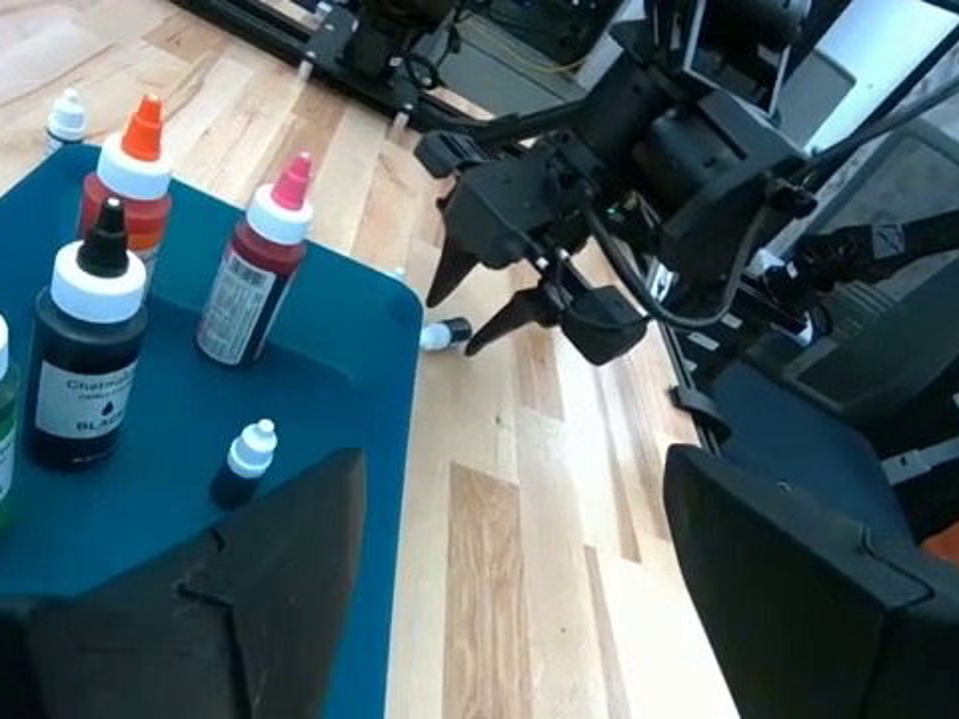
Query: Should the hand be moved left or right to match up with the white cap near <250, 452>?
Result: left
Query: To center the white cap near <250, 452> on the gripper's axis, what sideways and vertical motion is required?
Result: left by 97 millimeters; down by 68 millimeters
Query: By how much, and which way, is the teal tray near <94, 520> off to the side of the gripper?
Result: left by 156 millimeters
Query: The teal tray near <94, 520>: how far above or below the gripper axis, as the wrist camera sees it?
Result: down by 89 millimeters
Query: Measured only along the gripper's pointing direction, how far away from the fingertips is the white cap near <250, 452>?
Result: ~139 millimeters
